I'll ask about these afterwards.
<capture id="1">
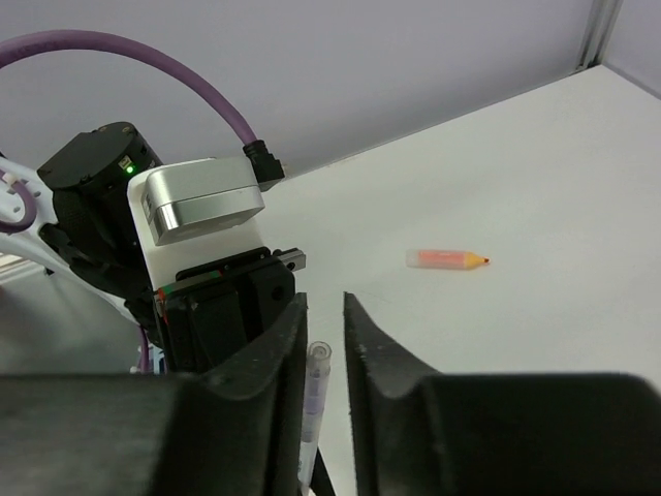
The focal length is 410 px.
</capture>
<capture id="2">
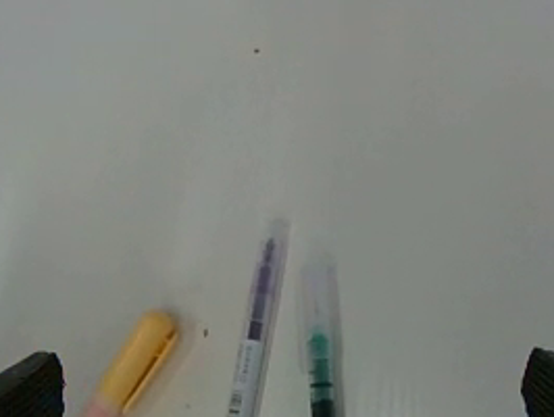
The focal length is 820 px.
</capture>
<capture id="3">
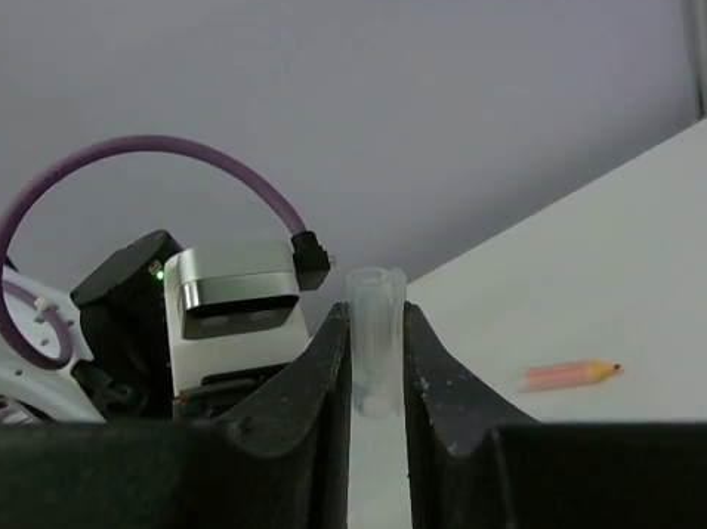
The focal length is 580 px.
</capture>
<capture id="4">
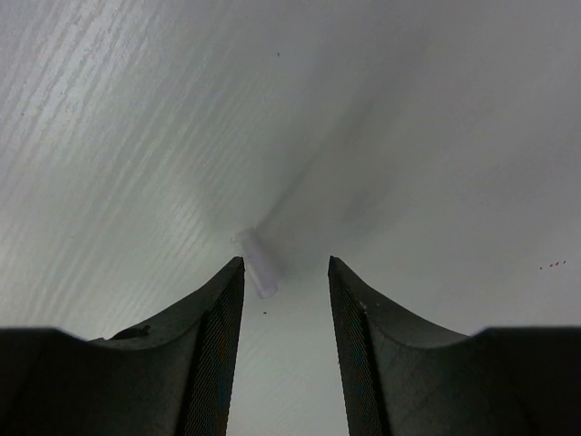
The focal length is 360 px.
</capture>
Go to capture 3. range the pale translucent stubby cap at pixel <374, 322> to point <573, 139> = 75.8 centimeters
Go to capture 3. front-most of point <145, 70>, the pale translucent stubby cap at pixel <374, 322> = The pale translucent stubby cap at pixel <374, 322>
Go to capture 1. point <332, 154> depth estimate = 73.2 centimeters
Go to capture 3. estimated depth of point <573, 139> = 80.7 centimeters
